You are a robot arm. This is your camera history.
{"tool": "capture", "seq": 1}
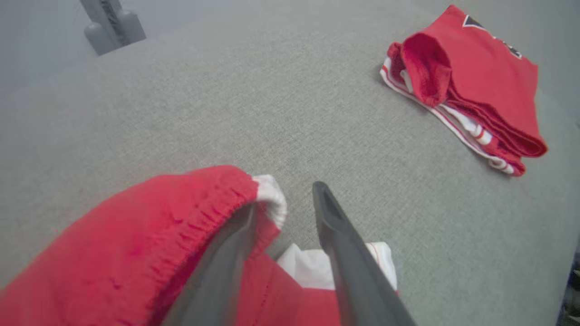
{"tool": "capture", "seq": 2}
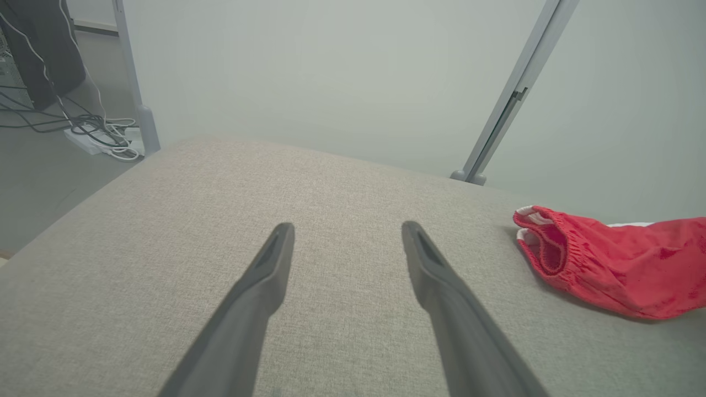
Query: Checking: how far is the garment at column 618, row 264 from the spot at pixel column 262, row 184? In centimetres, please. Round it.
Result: ~40 centimetres
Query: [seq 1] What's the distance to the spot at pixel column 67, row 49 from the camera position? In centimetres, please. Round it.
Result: ~42 centimetres
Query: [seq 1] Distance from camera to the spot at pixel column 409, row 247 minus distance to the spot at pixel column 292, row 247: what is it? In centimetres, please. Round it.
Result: ~2 centimetres
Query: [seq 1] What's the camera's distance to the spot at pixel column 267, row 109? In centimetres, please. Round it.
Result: ~19 centimetres
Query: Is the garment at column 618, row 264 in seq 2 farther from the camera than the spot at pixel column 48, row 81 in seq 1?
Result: yep
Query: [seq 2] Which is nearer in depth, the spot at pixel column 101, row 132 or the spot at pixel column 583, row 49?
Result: the spot at pixel column 583, row 49
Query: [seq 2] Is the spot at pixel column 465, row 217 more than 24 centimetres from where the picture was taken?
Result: yep
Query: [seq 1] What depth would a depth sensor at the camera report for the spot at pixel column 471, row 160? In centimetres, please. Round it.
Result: ~20 centimetres
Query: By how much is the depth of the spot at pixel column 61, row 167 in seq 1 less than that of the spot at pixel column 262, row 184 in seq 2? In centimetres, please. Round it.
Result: 20 centimetres
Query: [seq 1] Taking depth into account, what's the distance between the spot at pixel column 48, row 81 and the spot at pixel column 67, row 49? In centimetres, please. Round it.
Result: ~35 centimetres
